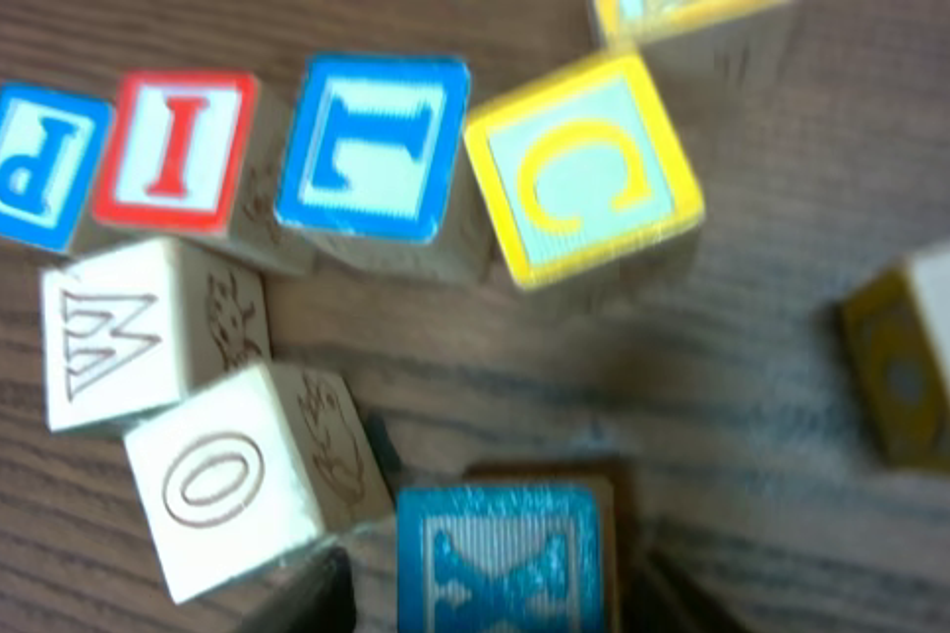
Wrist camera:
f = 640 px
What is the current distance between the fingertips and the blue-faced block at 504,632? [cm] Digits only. 0.9
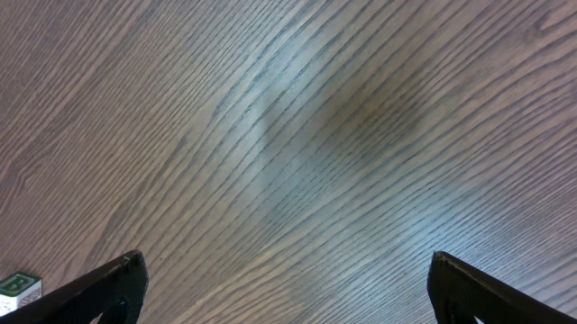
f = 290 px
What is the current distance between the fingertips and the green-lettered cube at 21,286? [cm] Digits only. 35.6
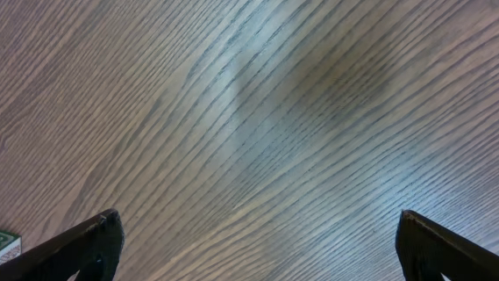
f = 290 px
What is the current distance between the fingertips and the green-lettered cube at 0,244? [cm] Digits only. 35.6
